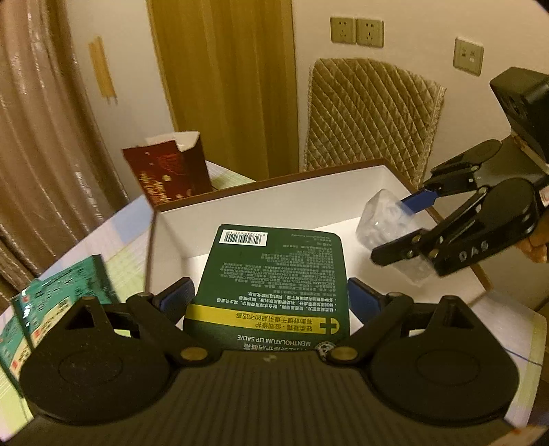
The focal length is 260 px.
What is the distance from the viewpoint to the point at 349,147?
0.747m

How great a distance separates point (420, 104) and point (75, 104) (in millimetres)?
1303

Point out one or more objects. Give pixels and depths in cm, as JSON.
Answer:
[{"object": "open box", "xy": [275, 192], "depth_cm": 32.9}, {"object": "dark green lip salve card", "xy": [275, 274], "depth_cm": 13.1}, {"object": "worktop", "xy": [120, 233], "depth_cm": 43.7}, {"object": "teal carton", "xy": [62, 295], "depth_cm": 28.8}]

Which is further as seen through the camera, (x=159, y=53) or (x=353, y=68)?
(x=353, y=68)

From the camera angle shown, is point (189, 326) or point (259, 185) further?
point (259, 185)

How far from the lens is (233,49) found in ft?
1.573

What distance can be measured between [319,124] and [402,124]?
0.865ft

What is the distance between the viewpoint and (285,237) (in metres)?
0.148

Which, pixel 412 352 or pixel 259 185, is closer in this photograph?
pixel 412 352

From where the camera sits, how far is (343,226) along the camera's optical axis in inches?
15.67

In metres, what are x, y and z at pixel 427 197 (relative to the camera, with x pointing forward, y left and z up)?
(0.207, -0.147, 0.019)

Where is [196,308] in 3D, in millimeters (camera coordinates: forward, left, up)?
(116, 36, -44)

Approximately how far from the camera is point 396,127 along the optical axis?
0.618 meters

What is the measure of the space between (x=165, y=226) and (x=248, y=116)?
1.357ft

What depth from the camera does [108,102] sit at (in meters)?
0.653

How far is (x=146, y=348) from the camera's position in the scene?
0.057 meters

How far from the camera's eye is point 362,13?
479mm

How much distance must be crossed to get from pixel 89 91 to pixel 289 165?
86.6 centimetres
